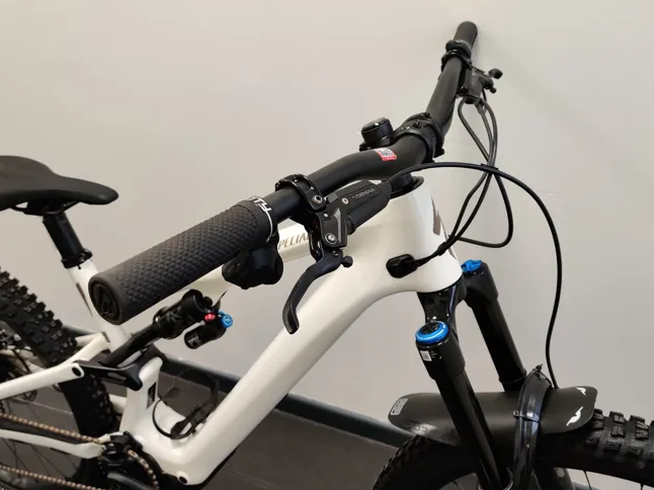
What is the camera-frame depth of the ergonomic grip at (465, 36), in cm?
93.6
